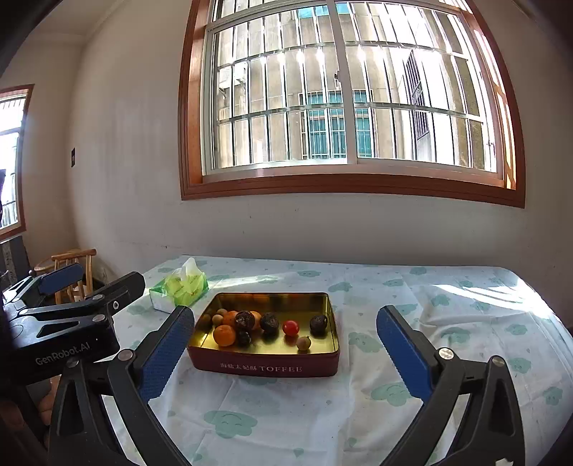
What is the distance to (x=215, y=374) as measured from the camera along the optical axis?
291 millimetres

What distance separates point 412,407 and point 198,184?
1028 mm

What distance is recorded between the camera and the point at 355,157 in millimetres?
775

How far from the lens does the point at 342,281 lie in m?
0.576

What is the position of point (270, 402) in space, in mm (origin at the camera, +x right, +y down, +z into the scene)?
(-20, 214, 243)

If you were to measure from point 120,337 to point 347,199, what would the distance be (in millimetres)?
778

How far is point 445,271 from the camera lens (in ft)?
1.832

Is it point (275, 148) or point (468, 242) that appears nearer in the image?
point (468, 242)

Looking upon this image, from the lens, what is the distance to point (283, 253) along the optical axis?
0.875 metres

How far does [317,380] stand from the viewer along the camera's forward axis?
0.909 feet

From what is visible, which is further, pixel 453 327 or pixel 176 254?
pixel 176 254

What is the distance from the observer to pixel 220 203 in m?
0.909

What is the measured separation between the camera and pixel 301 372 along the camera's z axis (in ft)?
0.921

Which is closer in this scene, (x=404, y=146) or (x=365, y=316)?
(x=365, y=316)

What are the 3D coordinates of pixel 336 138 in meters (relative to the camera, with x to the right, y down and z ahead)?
(0.228, -0.471, 0.883)

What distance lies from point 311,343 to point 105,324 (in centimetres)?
32.7

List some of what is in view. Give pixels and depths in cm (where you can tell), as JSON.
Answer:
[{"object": "table", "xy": [367, 373], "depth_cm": 27.4}, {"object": "small wooden chair", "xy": [89, 272]}, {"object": "small red tomato", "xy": [290, 327], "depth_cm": 37.5}, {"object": "red toffee tin", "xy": [265, 367], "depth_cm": 28.2}]

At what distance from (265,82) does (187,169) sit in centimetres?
58.4
